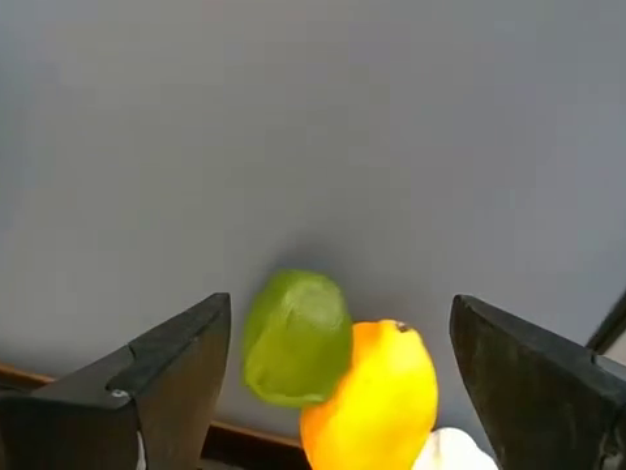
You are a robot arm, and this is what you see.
Q1. The point at <193, 379> and the point at <317, 157>: which one is nearer to the camera?
A1. The point at <193, 379>

Q2. Please identify which of the point at <541, 166> and the point at <339, 38> is nearest the camera.
A2. The point at <339, 38>

Q3. Give me the range from the camera to the lemon at pixel <374, 394>. Use meters.
A3. 0.171 meters

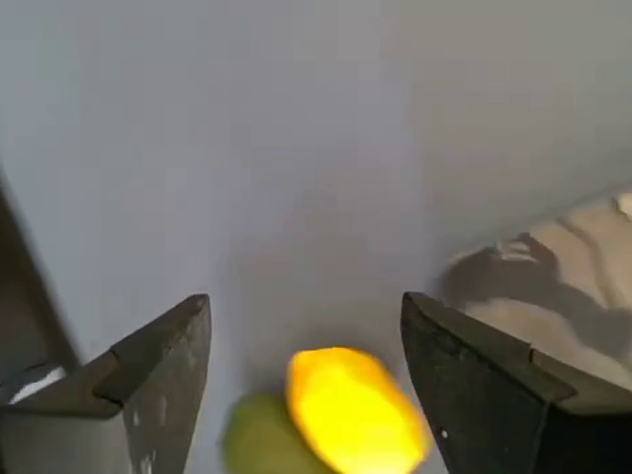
Q4. The point at <262, 165> and the point at <505, 455>: which one is nearer to the camera?
A4. The point at <505, 455>

Q5. Please identify which of the point at <44, 218> and the lime at pixel <262, 439> is nearest the camera.
A5. The lime at pixel <262, 439>

Q6. Give me the range from the camera to the lemon at pixel <349, 410>. Use meters.
A6. 0.205 meters

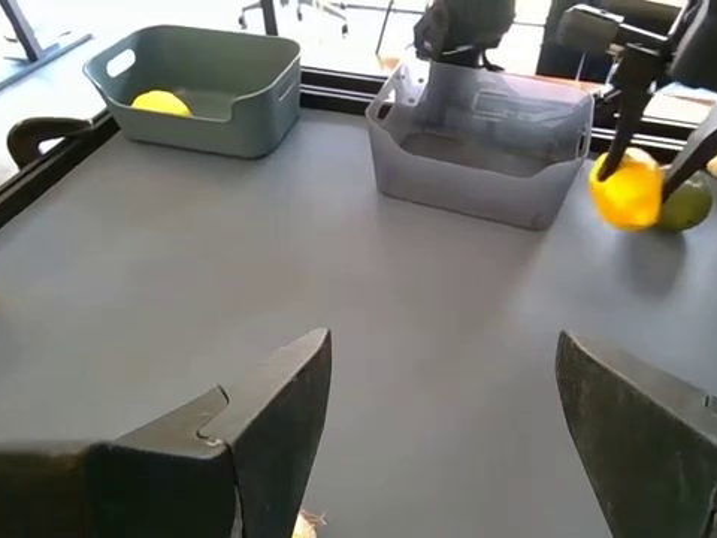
Q7. The lime at pixel <687, 209> and the point at <483, 87>: which one is nearer to the camera?
A7. The lime at pixel <687, 209>

Q8. Please identify which of the point at <502, 319> and the point at <662, 414> is nearest the camera.
A8. The point at <662, 414>

Q9. Give me the range from the camera to the point at <498, 350>. Use meters.
A9. 0.350 meters

